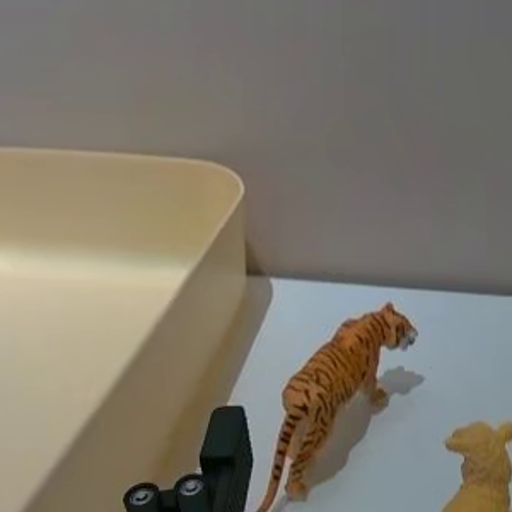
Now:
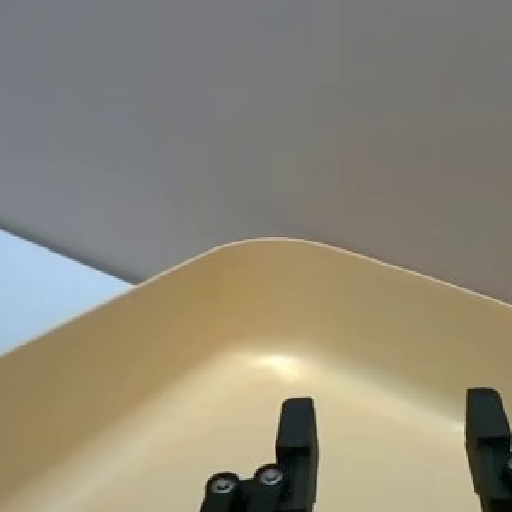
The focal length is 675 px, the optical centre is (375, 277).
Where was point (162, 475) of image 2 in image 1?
out of view
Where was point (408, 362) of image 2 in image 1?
[78, 230]
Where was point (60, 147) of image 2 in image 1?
out of view
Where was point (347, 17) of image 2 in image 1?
out of view
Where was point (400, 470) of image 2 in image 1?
[83, 312]
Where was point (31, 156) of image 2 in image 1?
out of view
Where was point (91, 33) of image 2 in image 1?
out of view
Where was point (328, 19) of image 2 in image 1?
out of view
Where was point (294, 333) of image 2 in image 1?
out of view
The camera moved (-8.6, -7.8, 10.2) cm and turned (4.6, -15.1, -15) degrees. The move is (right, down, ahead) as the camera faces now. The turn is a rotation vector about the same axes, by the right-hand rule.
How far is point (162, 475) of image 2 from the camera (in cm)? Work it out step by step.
Same point in image 1: out of view, so can't triangulate
Depth by eye ≈ 33.3 cm
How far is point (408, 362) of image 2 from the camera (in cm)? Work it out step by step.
Same point in image 1: (78, 230)
Lens distortion: small
With the camera's turn undone = (78, 230) rotated by (-4.6, 15.1, 15) degrees = (285, 238)
Parallax in y = 238 − 362 = -124 px
Pixels from centre = 238 − 277 = -39 px
Depth = (focal length × move down − pixels from centre × move ahead) / parallax = (675 × (-7.8) − (-39) × 10.2) / (-124) = (-5265 − (-397.8)) / (-124) = -4867.2 / (-124) = 39.3 cm
